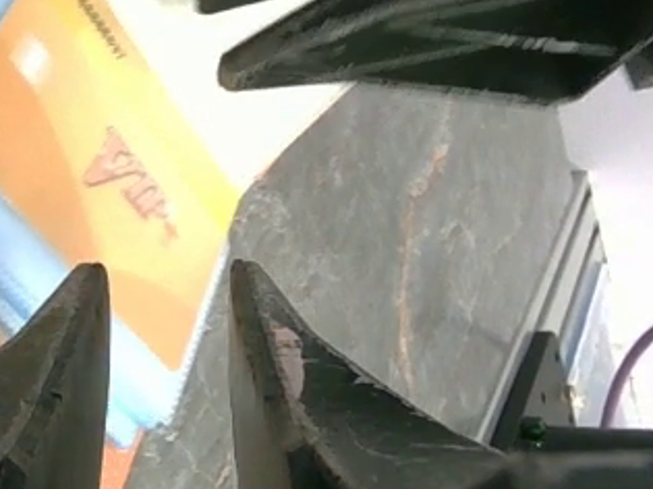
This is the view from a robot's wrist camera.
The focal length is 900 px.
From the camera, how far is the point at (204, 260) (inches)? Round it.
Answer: Along the camera's viewing axis, the point at (204, 260) is 9 in out.
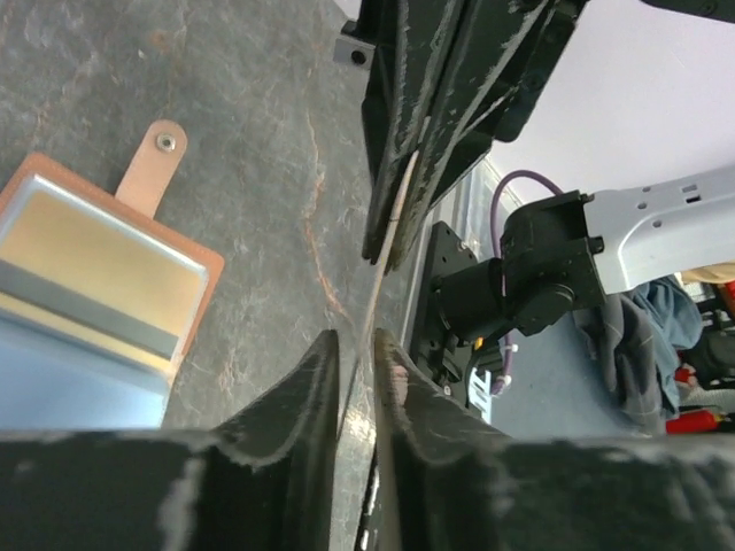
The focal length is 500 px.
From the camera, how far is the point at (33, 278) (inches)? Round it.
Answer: Along the camera's viewing axis, the point at (33, 278) is 8 in out.
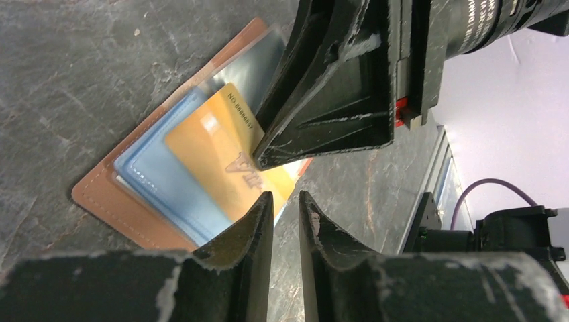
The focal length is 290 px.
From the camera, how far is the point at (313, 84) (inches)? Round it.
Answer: Along the camera's viewing axis, the point at (313, 84) is 5 in out.
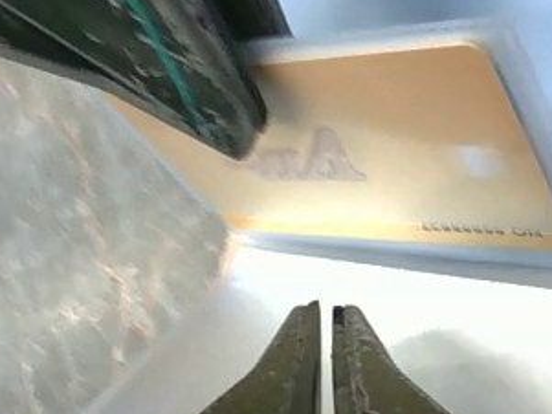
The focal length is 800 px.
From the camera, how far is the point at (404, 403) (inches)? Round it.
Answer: Along the camera's viewing axis, the point at (404, 403) is 4 in out.
